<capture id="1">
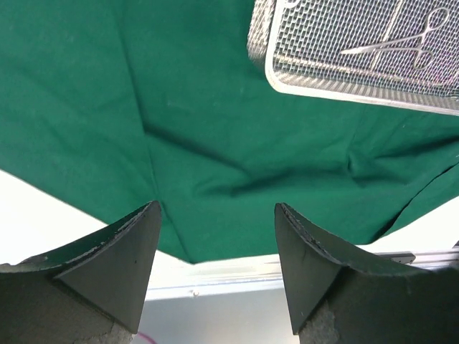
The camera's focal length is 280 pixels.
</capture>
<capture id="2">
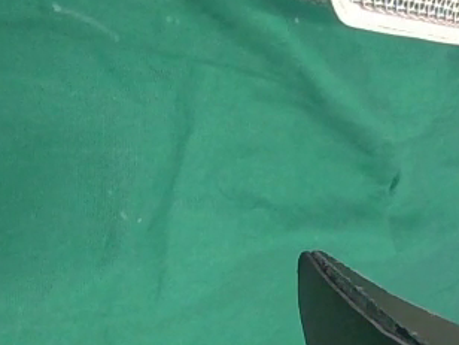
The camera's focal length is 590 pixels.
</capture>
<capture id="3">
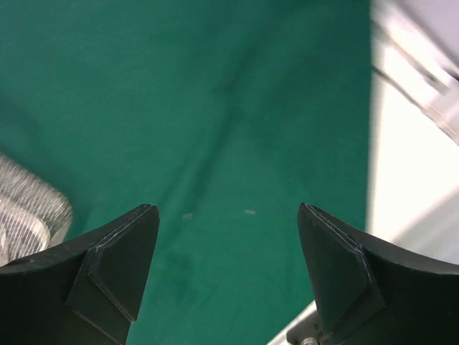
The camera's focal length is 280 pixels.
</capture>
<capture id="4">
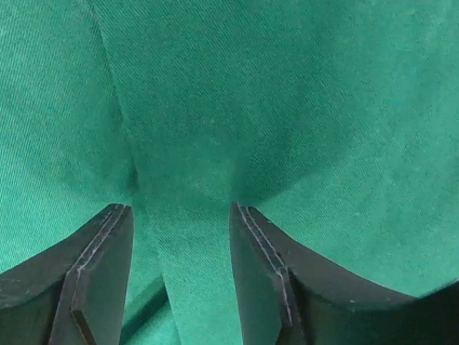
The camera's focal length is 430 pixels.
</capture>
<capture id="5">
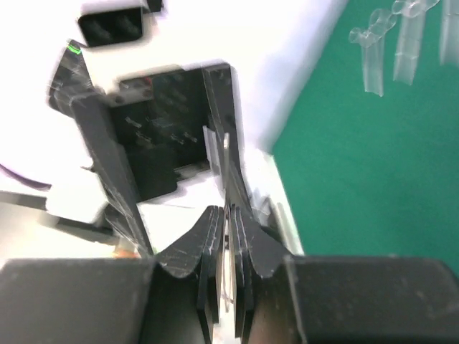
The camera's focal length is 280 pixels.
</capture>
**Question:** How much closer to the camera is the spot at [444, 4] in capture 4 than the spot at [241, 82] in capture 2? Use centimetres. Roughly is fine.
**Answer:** 14 centimetres.

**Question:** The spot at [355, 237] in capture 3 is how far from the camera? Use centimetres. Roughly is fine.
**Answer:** Approximately 9 centimetres.

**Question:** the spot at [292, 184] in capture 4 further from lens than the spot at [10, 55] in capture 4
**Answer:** Yes.

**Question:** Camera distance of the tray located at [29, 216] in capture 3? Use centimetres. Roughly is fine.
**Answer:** Approximately 30 centimetres.

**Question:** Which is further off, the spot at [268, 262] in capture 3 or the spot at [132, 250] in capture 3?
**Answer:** The spot at [268, 262] in capture 3.

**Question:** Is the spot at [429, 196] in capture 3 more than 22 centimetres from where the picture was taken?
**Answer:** Yes.

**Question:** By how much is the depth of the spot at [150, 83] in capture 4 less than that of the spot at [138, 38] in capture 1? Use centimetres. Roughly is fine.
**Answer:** 12 centimetres.

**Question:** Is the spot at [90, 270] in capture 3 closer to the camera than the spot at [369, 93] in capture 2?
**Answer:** Yes.

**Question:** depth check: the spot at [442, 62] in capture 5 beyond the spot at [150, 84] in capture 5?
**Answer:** Yes.

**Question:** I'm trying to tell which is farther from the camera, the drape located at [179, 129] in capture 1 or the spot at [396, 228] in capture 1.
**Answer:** The spot at [396, 228] in capture 1.

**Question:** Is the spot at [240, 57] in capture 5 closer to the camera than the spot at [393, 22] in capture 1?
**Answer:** No.

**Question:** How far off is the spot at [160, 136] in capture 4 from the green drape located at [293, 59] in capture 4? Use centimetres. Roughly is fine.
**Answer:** Approximately 5 centimetres.

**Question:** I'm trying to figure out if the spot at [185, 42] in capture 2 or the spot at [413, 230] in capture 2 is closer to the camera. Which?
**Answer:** The spot at [185, 42] in capture 2.

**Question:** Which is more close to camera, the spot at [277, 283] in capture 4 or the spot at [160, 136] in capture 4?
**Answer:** The spot at [277, 283] in capture 4.

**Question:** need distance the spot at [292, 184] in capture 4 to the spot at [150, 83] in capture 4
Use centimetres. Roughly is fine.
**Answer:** Approximately 7 centimetres.

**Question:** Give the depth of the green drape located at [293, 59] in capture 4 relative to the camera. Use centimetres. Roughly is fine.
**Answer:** Approximately 14 centimetres.

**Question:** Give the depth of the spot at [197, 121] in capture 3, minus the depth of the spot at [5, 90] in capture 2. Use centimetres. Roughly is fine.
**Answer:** 12 centimetres.

